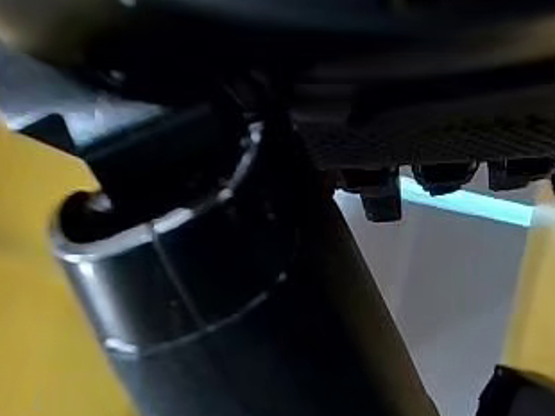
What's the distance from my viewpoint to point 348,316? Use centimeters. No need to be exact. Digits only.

6

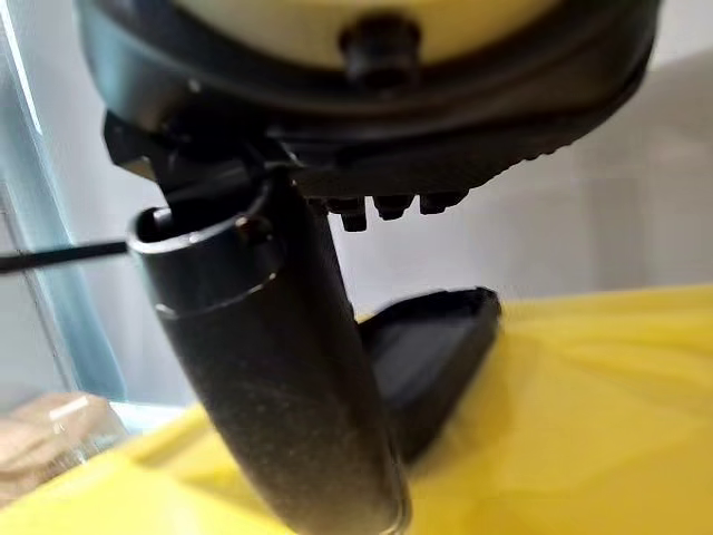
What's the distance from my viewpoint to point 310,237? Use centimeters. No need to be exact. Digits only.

6

